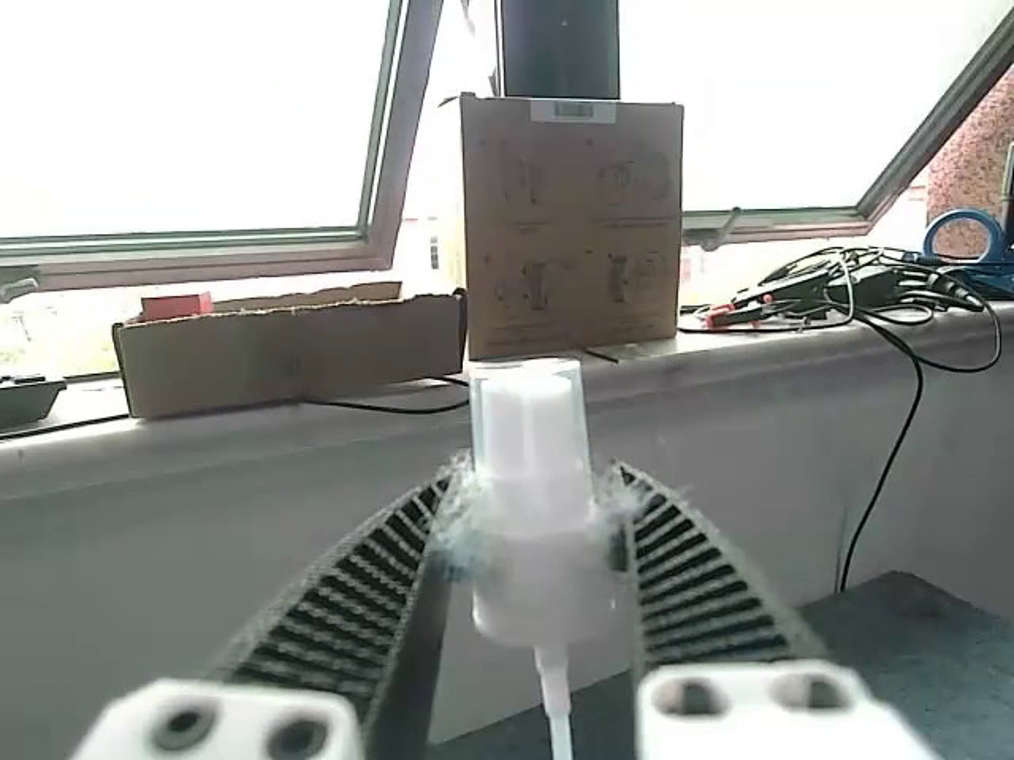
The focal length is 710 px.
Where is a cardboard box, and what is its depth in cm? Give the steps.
Pixel: (561, 214)
Edge pixels: (558, 348), (561, 101)
Size in the image = √((561 − 558)² + (348 − 101)²) = 247 px
True size ≈ 17.8 cm
Depth = focal length × true size / size in the image = 710 × 17.8 / 247 = 51.2 cm
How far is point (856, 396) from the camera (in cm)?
65.5
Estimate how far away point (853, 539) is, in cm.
69.3
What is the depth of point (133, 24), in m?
0.66
